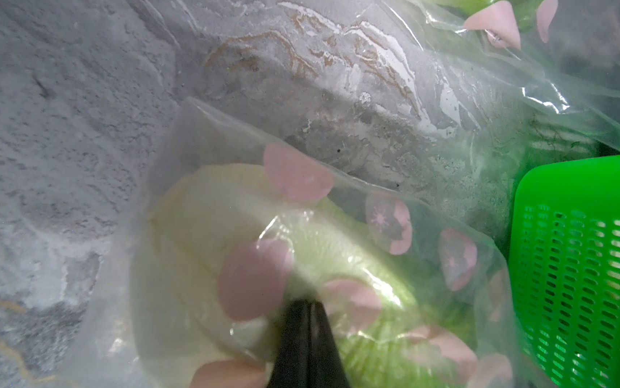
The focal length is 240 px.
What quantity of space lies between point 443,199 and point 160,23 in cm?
22.8

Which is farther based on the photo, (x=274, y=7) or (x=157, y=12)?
(x=274, y=7)

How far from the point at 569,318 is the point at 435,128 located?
0.18 meters

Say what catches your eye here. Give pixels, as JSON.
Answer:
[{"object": "bagged cabbage", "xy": [201, 238]}]

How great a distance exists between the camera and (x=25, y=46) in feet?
0.32

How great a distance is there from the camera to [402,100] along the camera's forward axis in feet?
0.59

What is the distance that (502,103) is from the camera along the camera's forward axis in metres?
0.23

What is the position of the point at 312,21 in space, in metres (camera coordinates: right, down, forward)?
(0.002, -0.099, 0.143)

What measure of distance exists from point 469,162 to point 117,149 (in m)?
0.26

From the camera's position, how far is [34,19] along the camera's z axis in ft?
0.32

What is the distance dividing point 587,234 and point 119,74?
33.0 cm

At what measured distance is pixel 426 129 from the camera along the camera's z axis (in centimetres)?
19.3

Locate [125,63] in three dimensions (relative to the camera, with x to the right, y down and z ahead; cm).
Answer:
(-8.6, -5.7, 11.1)

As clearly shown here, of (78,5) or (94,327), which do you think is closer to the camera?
(78,5)

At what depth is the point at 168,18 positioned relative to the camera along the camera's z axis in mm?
114

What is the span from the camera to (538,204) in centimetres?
23.0

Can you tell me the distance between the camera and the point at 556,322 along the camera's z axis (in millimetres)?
215

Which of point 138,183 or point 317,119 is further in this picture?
point 317,119
